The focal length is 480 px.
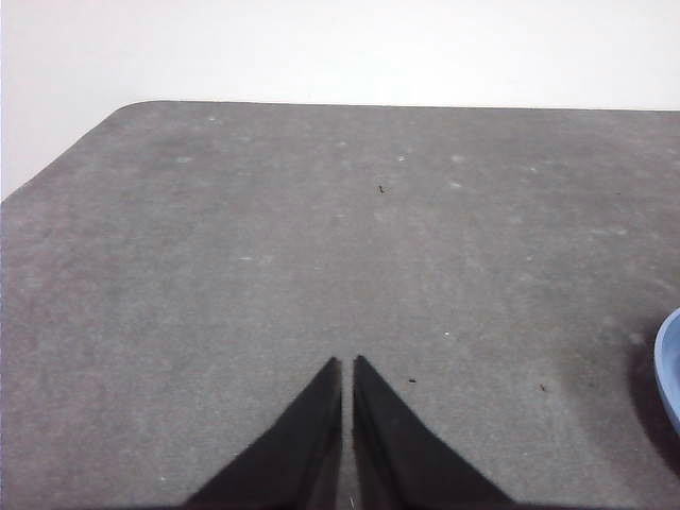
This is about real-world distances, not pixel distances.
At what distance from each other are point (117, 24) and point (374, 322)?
57.0cm

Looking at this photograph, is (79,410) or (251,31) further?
(251,31)

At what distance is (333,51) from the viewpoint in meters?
0.664

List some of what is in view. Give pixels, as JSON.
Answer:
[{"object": "blue plate", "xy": [669, 367]}]

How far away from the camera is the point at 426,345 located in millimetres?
296

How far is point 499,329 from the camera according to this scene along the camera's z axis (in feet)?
1.016

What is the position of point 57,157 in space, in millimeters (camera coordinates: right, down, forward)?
(-309, -105, 517)

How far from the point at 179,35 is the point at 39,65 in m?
0.195

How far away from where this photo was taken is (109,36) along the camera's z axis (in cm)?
64.1

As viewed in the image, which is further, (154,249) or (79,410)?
(154,249)

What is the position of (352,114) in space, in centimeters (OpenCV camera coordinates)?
(0.6, -19.7, 67.1)

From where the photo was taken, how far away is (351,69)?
2.223 ft

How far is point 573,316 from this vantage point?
323mm

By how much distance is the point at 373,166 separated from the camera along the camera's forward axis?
0.523 metres

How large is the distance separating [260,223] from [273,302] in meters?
0.109

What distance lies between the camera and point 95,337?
29.4 centimetres

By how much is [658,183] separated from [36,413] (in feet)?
1.867

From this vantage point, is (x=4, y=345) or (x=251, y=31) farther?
(x=251, y=31)
